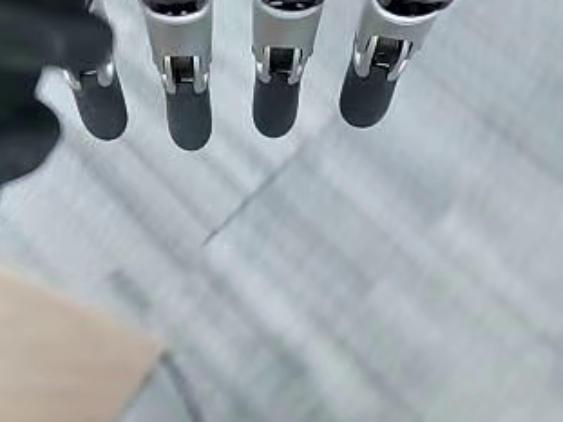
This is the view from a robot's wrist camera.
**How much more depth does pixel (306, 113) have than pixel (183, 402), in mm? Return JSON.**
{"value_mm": 111}

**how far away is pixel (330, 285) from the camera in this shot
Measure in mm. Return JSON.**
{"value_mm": 663}

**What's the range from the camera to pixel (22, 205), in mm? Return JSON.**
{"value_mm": 681}

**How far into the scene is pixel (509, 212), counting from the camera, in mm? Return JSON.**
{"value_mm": 695}

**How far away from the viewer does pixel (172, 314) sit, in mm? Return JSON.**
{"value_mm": 646}

